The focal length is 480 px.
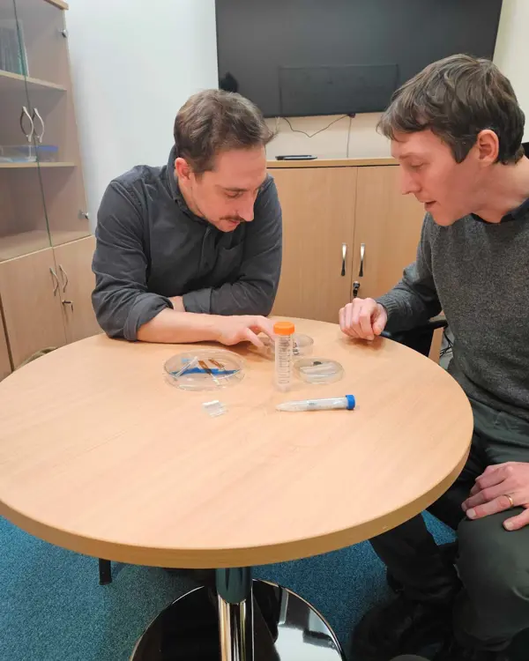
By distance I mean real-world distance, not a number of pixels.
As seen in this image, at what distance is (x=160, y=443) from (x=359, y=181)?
189 centimetres

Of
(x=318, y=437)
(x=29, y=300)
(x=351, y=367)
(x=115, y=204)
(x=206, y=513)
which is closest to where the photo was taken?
(x=206, y=513)

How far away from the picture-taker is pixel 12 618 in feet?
4.05

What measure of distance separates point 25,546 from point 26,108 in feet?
6.63

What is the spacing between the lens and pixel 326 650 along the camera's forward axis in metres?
1.09

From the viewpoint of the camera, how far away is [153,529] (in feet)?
1.87

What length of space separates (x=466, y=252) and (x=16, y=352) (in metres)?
1.98

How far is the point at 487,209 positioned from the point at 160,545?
3.05 ft

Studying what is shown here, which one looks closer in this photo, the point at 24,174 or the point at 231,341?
the point at 231,341

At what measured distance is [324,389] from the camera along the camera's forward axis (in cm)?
93

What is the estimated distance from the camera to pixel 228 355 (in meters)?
1.08

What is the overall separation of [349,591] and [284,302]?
4.92ft

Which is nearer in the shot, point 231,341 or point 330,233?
point 231,341

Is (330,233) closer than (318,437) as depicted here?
No

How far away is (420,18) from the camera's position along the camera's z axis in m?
2.26

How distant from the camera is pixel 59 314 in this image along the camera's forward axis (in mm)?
2461

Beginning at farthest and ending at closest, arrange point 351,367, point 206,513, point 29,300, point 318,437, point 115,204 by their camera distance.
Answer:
point 29,300 → point 115,204 → point 351,367 → point 318,437 → point 206,513

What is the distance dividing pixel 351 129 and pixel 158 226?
5.57 feet

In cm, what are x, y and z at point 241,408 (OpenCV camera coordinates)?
(-4, 14, 85)

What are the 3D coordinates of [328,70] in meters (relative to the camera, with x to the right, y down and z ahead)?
(0.32, -1.29, 2.38)

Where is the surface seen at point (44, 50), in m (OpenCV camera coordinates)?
(-1.13, -1.44, 2.46)

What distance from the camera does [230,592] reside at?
0.90 meters

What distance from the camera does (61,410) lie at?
0.84 meters
